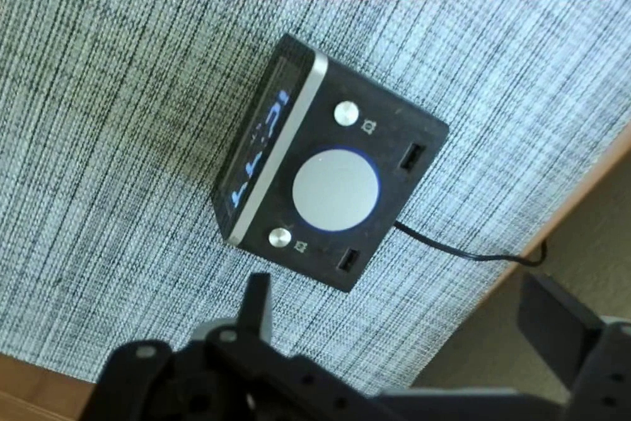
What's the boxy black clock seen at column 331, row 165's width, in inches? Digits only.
3.7

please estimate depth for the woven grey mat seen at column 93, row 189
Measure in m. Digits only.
0.266

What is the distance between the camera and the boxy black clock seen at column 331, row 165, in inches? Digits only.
8.1

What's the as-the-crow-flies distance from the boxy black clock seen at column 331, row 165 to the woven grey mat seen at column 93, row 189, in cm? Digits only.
14.7

